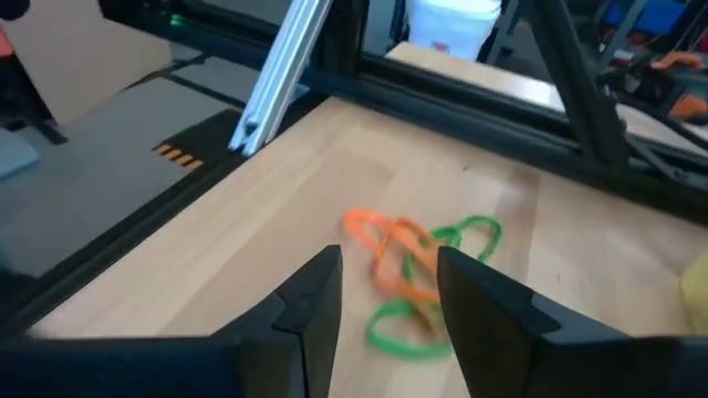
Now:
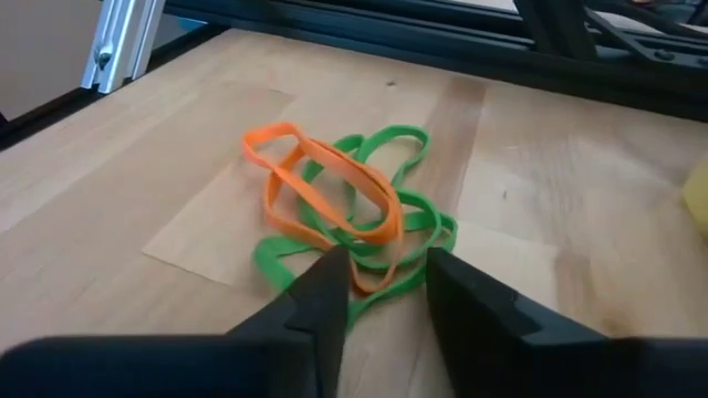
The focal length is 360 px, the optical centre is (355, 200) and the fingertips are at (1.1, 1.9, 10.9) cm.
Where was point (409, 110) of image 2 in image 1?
[481, 196]
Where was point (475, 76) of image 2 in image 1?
[531, 166]
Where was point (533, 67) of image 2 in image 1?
[578, 169]
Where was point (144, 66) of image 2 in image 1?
[275, 131]
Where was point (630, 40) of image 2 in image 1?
[655, 159]
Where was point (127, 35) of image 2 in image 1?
[273, 108]
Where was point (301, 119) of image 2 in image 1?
[401, 198]
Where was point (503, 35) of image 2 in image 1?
[555, 136]
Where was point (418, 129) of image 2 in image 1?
[493, 219]
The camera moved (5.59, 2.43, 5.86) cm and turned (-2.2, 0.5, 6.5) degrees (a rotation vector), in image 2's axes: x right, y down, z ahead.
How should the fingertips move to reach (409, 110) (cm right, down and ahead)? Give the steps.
In image 1: (481, 196)
Lens distortion: small
With the camera's turn undone = (481, 196) rotated by (2.2, -0.5, -6.5) degrees = (476, 168)
Parallax in x = 476 - 409 = 67 px
Pixels from centre = 476 - 355 = 121 px
Depth = (focal length · move right - pixels from centre · move ahead) / parallax = (360 · 5.59 - 121 · 5.86) / 67 = (2012.4 - 709.06) / 67 = 1303.34 / 67 = 19.5 cm
Right of the camera = (x - centre x) · depth / focal length = (409 - 355) · 19.5 / 360 = 2.9 cm
Down from the camera = (y - centre y) · depth / focal length = (110 - 200) · 19.5 / 360 = -4.9 cm
From the fingertips = (right, down, depth) - fingertips = (2.9, -4.9, 19.5) - (1.1, 1.9, 10.9) = (1.8, -6.8, 8.6) cm
Would the fingertips close on that exact spot? no
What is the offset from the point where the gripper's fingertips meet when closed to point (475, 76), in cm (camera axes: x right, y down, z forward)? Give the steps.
In image 1: (531, 166)
Lens distortion: small
With the camera's turn undone = (531, 166) rotated by (2.2, -0.5, -6.5) degrees = (522, 133)
Parallax in y = 133 - 76 = 57 px
Pixels from centre = 133 - 200 = -67 px
Depth = (focal length · move down - pixels from centre · move ahead) / parallax = (360 · 2.43 - (-67) · 5.86) / 57 = (874.8 - (-392.62)) / 57 = 1267.42 / 57 = 22.2 cm
Right of the camera = (x - centre x) · depth / focal length = (475 - 355) · 22.2 / 360 = 7.4 cm
Down from the camera = (y - centre y) · depth / focal length = (76 - 200) · 22.2 / 360 = -7.6 cm
From the fingertips = (right, down, depth) - fingertips = (7.4, -7.6, 22.2) - (1.1, 1.9, 10.9) = (6.3, -9.5, 11.3) cm
Would the fingertips close on that exact spot? no
